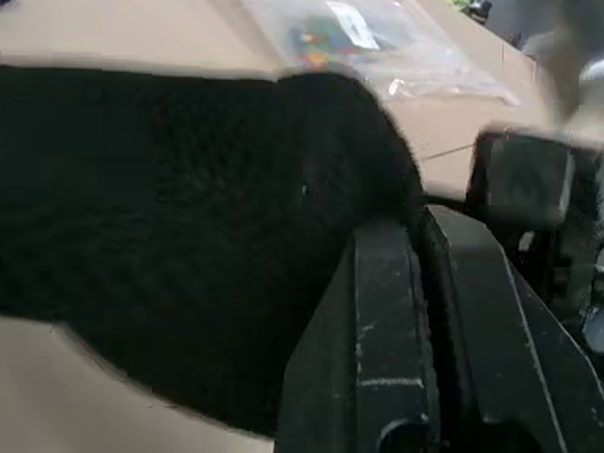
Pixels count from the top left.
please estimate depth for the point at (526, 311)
Its depth is about 6.7 cm.

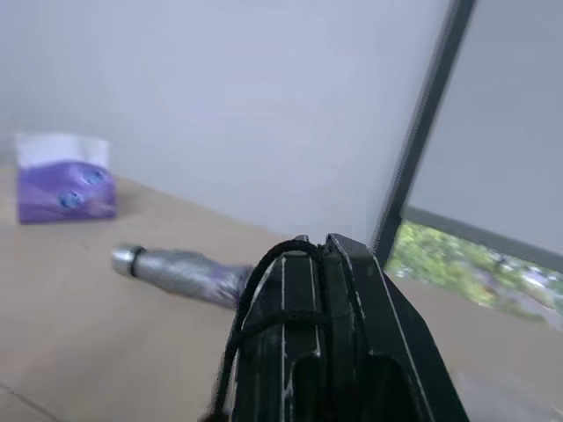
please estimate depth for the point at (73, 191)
Its depth is about 43.6 cm.

